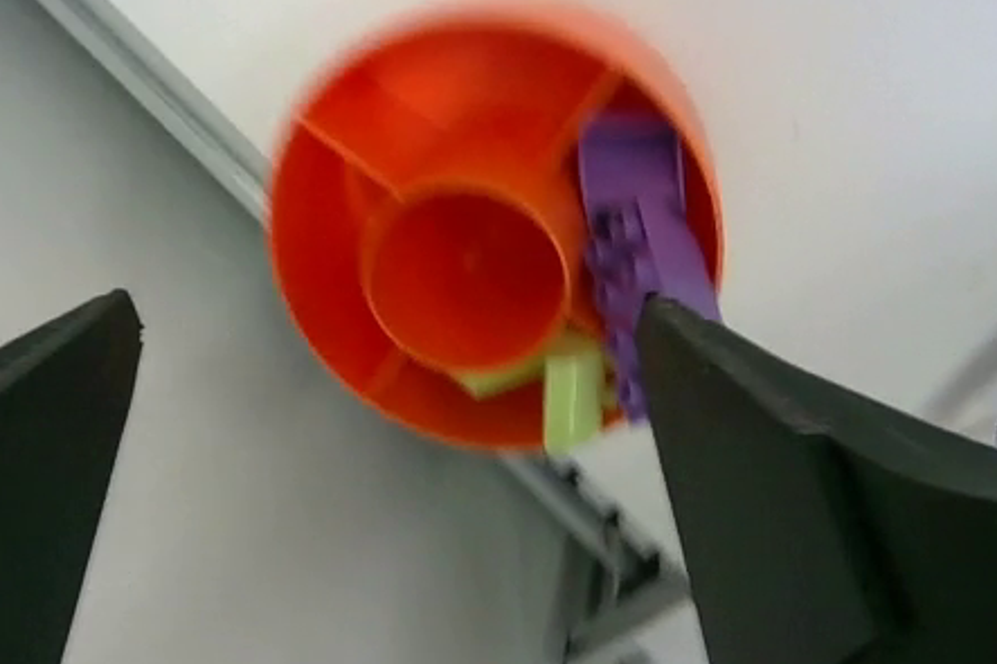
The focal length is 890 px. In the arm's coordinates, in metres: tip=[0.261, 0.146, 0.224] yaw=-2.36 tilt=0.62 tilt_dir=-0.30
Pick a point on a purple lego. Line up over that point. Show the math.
Purple lego: at (644, 250)
Spot straight below the gripper: (575, 95)
Error right in the picture ≈ 0.033 m
Error up in the picture ≈ -0.033 m
Picture right, in the arm's axes = (cos(yaw), sin(yaw)) = (cos(-2.36), sin(-2.36)) = (-0.710, -0.704)
Picture up, in the arm's axes = (-sin(yaw), cos(yaw)) = (0.704, -0.710)
Move = error right × picture right + error up × picture up = 0.033 × (-0.710, -0.704) + (-0.033) × (0.704, -0.710) = (-0.047, 0.000) m
Goal = tip + move = (0.261, 0.146) + (-0.047, 0.000) = (0.214, 0.146) m
Length of the move = √((-0.047)² + 0.000²) = 0.047 m
Lined up already (within 0.02 m)? 0.047 ≥ 0.02, so no
